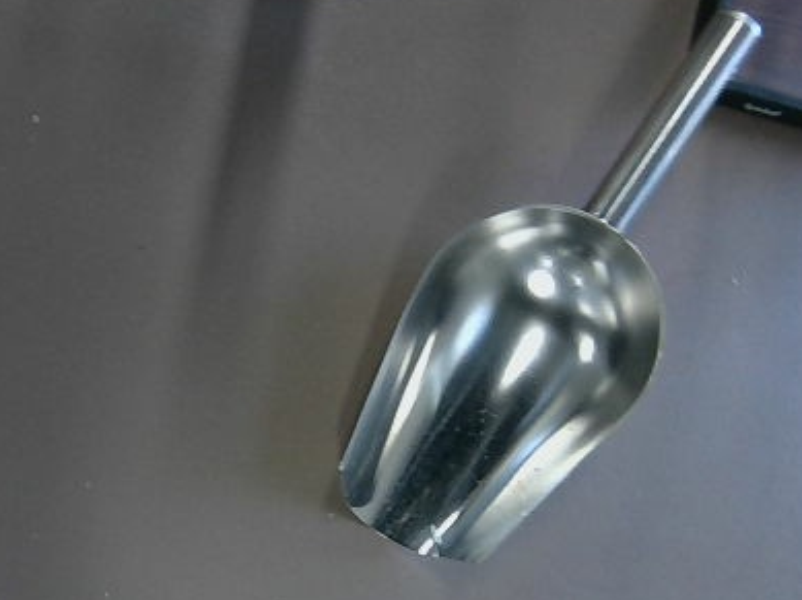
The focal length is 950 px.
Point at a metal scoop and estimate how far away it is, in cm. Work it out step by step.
Location: (524, 343)
Opposite edges: (473, 226), (660, 326)
Apparent span = √((660 − 473)² + (326 − 226)²) = 212 px
Physical span ≈ 8.2 cm
Depth = focal length × physical span ÷ apparent span = 950 × 8.2 ÷ 212 = 36.7 cm
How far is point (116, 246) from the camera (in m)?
0.382
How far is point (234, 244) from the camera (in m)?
0.388
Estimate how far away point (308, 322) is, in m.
0.392
